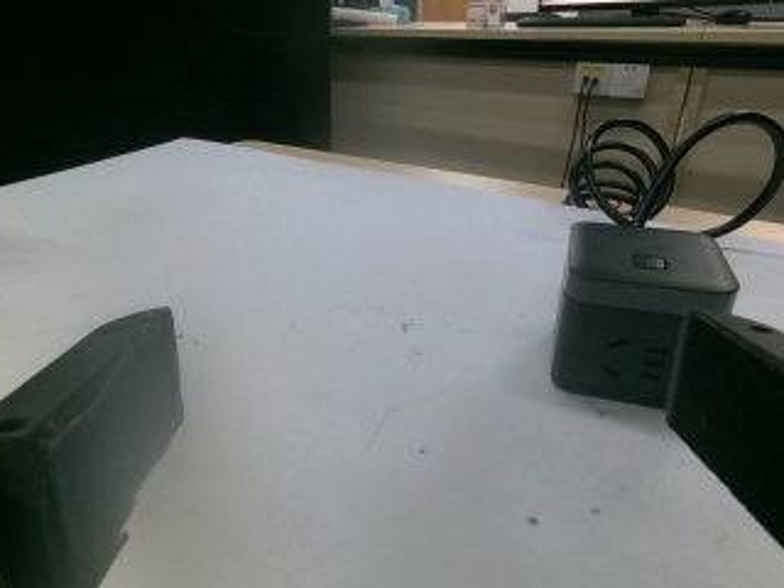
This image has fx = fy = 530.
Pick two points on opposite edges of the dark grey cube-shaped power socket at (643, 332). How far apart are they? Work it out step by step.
Real span ≈ 7.5 cm
Endpoints: (632, 403), (659, 231)
Span in pixels = √((659 − 632)² + (403 − 231)²) = 174 px
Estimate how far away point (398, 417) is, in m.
0.219
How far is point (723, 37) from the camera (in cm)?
113.3
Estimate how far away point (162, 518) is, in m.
0.179
